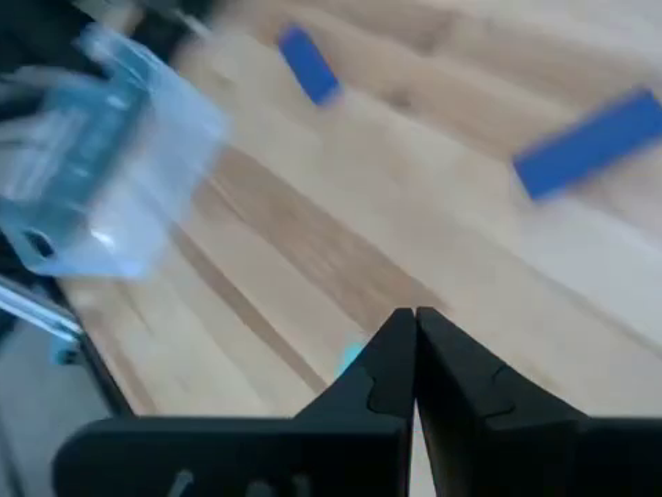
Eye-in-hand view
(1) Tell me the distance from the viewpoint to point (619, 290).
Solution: Roughly 21.1 centimeters from the viewpoint.
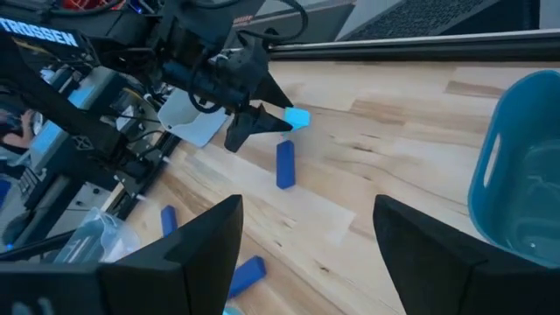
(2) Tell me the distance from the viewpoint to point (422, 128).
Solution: Roughly 33.3 centimeters from the viewpoint.
